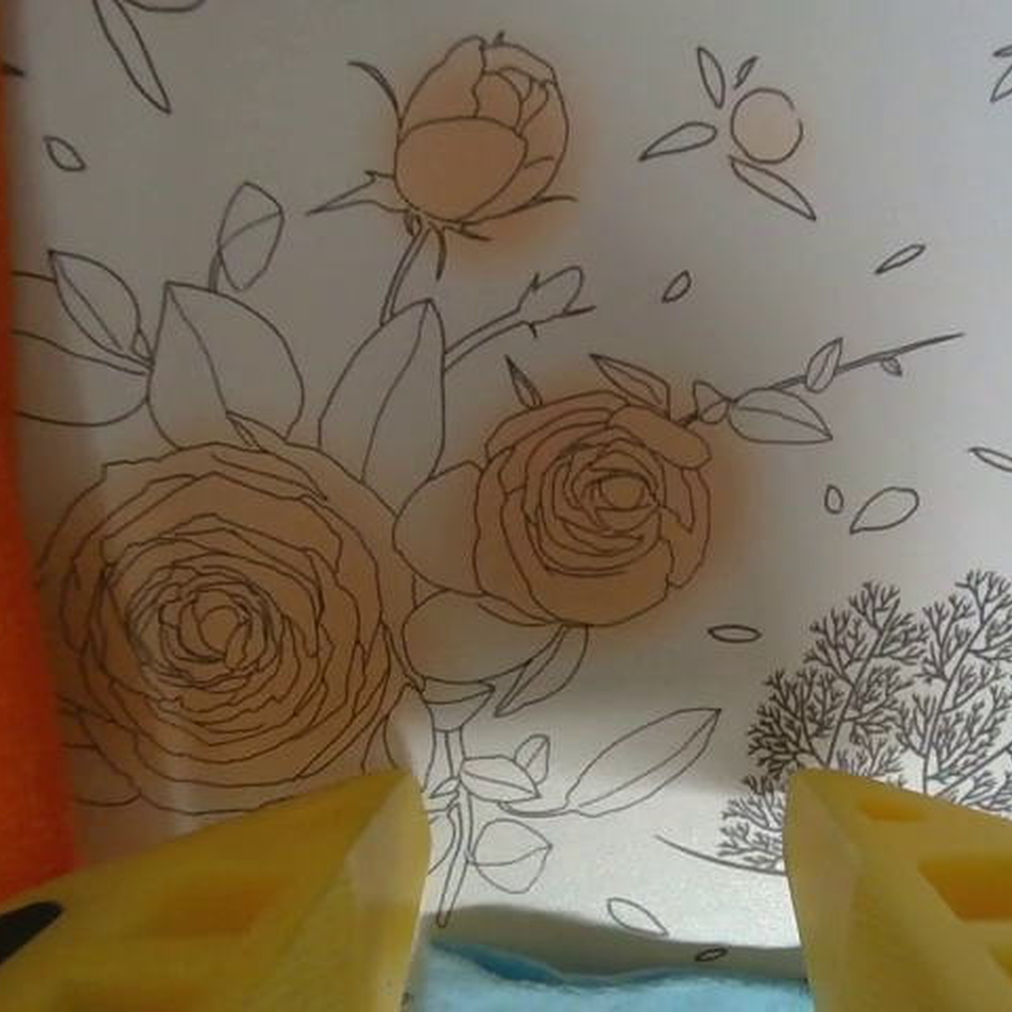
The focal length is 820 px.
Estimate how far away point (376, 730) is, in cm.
9.2
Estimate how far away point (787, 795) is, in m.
0.099
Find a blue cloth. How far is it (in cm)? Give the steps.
Location: (464, 979)
Opposite edges: (420, 977), (741, 977)
Size in the image = 741 − 420 = 321 px
True size ≈ 4.0 cm
Distance = focal length × true size / size in the image = 820 × 4.0 / 321 = 10.2 cm
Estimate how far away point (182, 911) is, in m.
0.070
